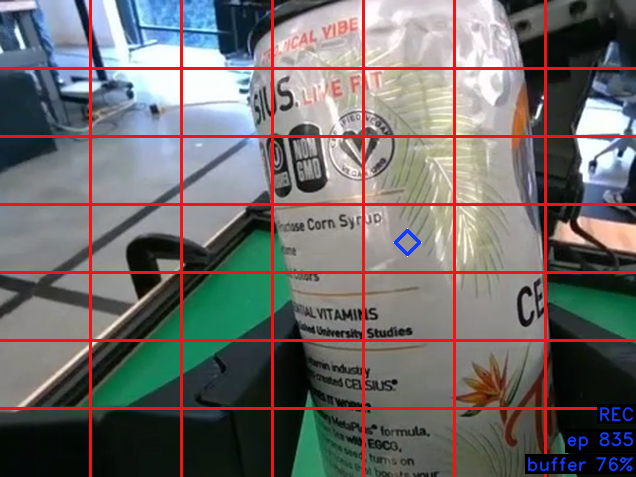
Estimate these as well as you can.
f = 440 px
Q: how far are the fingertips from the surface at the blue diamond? approximately 4.0 cm
